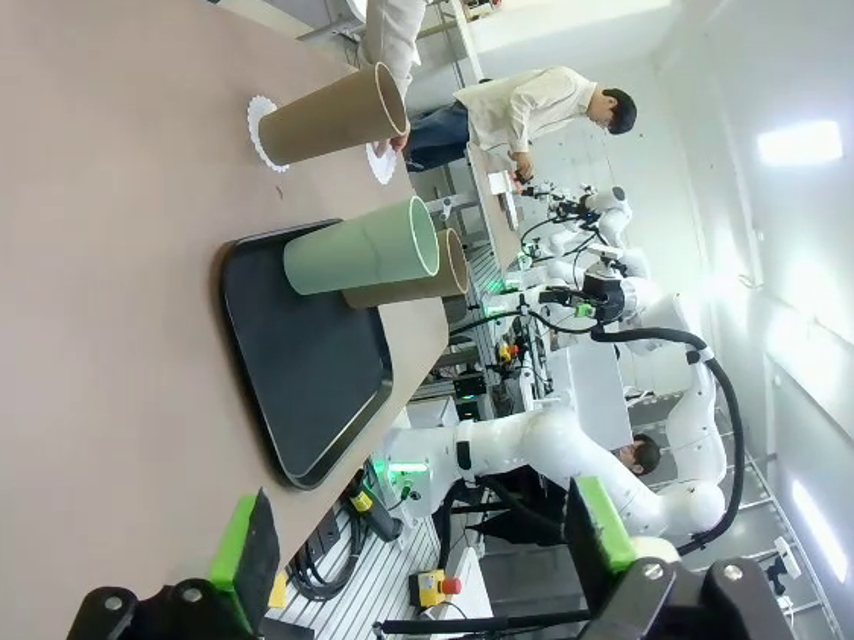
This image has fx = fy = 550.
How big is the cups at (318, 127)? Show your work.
True size: about 16.9 cm
Endpoints: (265, 150), (399, 93)
Apparent size = sqrt((399 - 265)^2 + (150 - 93)^2) = 146 px
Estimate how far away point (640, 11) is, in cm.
343.1
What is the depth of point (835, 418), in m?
2.649
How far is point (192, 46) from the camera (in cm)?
51.1
